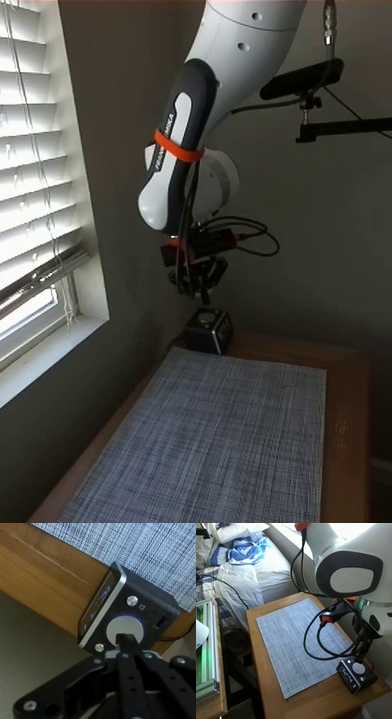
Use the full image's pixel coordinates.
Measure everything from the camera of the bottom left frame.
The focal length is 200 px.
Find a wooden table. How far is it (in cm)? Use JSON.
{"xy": [28, 577], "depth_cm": 27.5}
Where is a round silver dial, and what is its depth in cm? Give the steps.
Pixel: (124, 625)
Edges: (106, 631), (143, 627)
Size in the image = √((143 - 106)² + (631 - 627)²) = 37 px
Real size ≈ 3.7 cm
Depth = focal length × real size / size in the image = 200 × 3.7 / 37 = 20.0 cm
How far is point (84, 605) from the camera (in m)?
0.276
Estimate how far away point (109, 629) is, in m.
0.203
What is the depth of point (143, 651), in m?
0.133
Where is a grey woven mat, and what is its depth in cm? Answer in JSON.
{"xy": [145, 547], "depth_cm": 23.2}
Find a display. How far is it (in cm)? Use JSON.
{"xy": [97, 604], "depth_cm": 21.9}
